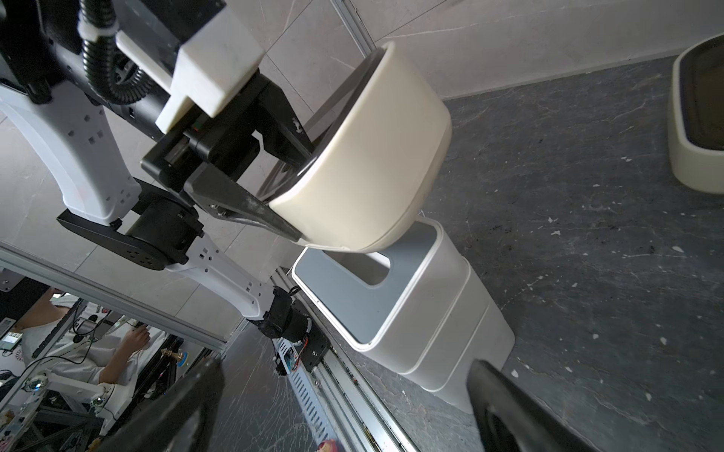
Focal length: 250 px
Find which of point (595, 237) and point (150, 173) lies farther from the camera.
Point (595, 237).
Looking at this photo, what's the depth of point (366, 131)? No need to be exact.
125 mm.
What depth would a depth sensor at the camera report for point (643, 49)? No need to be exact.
455 mm.
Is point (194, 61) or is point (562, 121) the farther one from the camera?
Point (562, 121).
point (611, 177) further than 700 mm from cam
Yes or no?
No.
